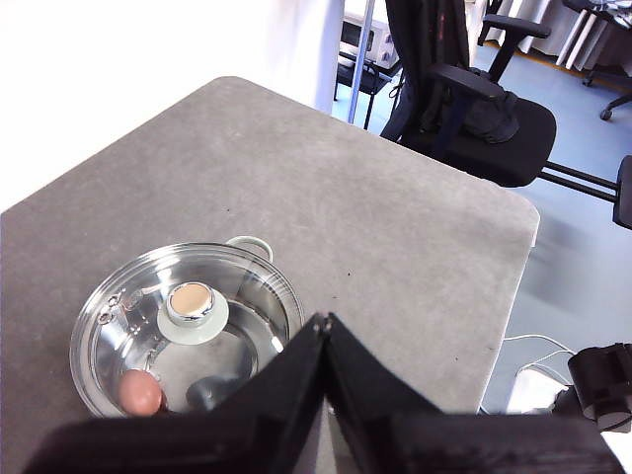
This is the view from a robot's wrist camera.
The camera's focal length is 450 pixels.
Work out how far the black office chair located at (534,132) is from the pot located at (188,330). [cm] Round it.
That's roughly 157 centimeters.
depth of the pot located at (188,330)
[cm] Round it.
Approximately 45 centimeters.
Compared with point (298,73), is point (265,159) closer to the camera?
Yes.
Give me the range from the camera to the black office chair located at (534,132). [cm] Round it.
Close to 164 centimeters.
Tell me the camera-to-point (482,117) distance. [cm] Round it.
It's roughly 154 centimeters from the lens.
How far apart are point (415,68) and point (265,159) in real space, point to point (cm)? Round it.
81 centimeters
